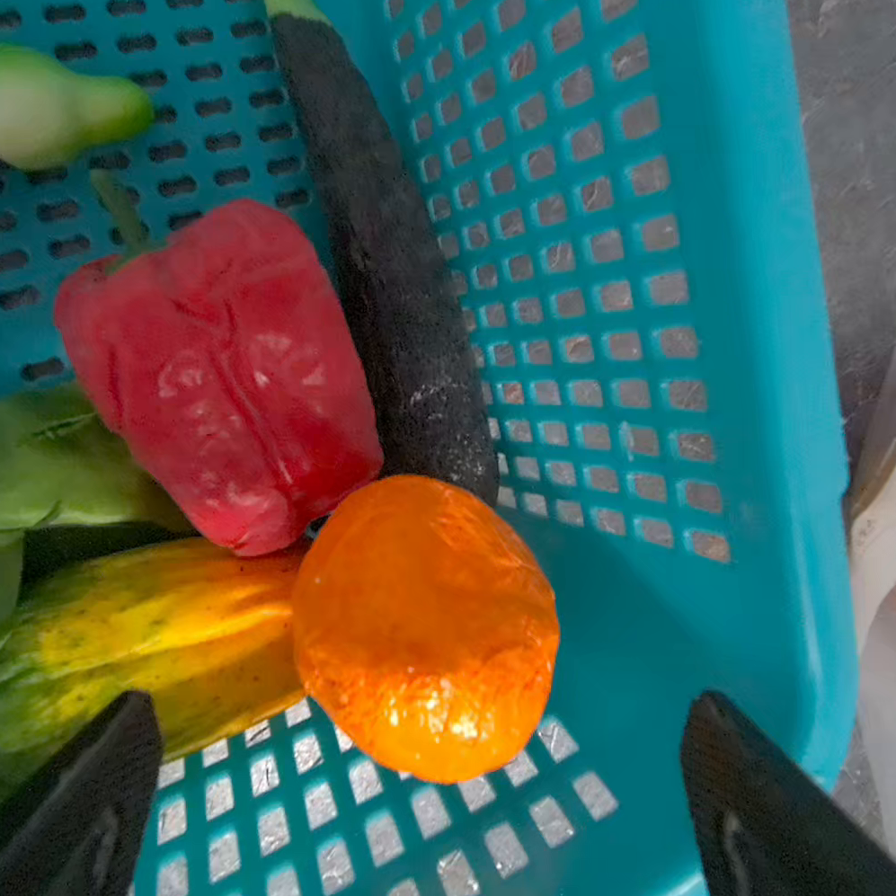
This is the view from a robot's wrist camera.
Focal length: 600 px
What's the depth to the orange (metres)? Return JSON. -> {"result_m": 0.11}
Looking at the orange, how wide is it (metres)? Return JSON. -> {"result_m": 0.06}
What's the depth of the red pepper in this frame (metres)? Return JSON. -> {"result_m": 0.12}
